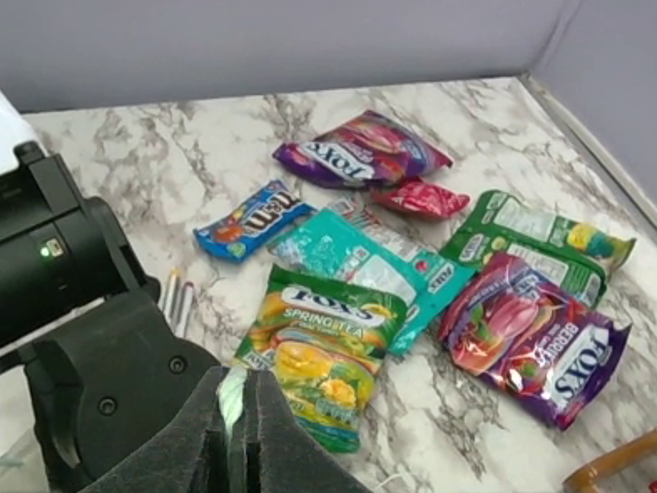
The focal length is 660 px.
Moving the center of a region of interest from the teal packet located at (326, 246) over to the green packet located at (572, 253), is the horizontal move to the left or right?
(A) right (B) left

(A)

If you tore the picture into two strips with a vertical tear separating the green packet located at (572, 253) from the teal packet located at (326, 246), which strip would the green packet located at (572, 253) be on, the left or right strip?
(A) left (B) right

(B)

